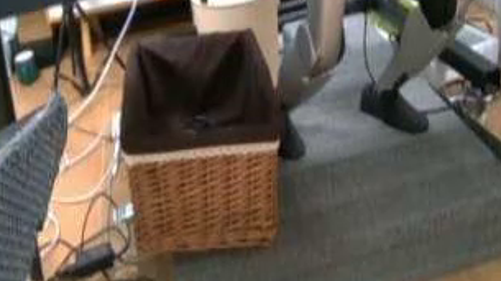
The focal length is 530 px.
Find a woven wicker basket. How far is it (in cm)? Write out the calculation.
Position in the image: (206, 198)
Opposite edges: (133, 204), (276, 193)
Size in the image = √((276 − 133)² + (204 − 193)²) = 143 px
Real size ≈ 28.9 cm
Distance from the camera = focal length × real size / size in the image = 530 × 28.9 / 143 = 107.1 cm
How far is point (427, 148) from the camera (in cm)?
129.6
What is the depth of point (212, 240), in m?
1.11
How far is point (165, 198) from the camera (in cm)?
105.8
